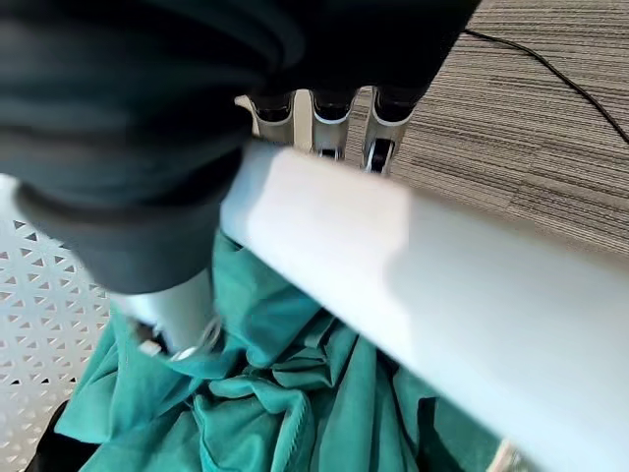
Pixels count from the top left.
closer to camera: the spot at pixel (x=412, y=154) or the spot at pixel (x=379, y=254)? Between the spot at pixel (x=412, y=154) and the spot at pixel (x=379, y=254), the one more in the foreground is the spot at pixel (x=379, y=254).
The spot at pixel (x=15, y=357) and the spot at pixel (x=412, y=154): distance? Between the spot at pixel (x=15, y=357) and the spot at pixel (x=412, y=154), the distance is 0.641 metres.
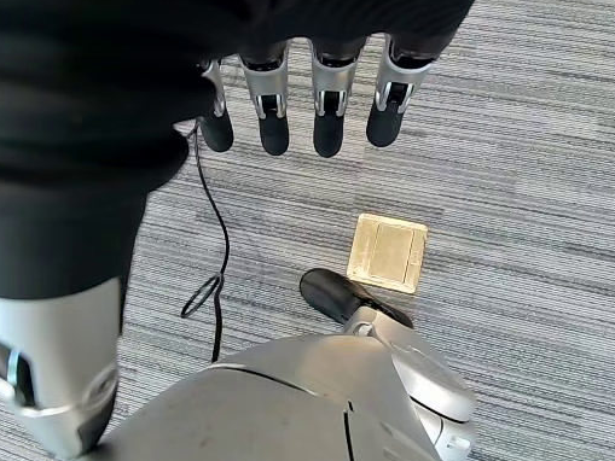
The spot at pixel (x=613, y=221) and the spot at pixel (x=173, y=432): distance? Between the spot at pixel (x=613, y=221) and the spot at pixel (x=173, y=432), the distance is 0.690 metres.
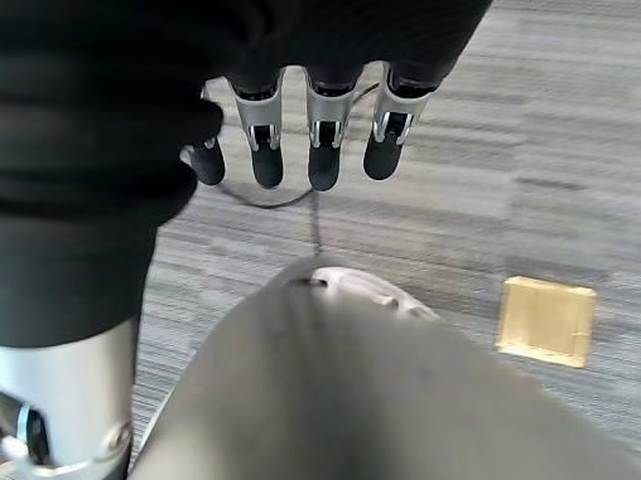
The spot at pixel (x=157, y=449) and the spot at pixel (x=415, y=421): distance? Between the spot at pixel (x=157, y=449) and the spot at pixel (x=415, y=421), the distance is 0.067 metres.
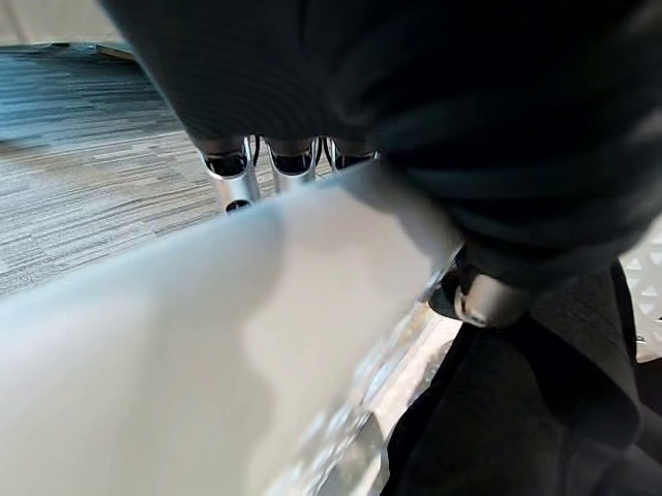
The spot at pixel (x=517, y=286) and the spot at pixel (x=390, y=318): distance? Between the spot at pixel (x=517, y=286) and the spot at pixel (x=390, y=318), the distance is 0.036 metres.
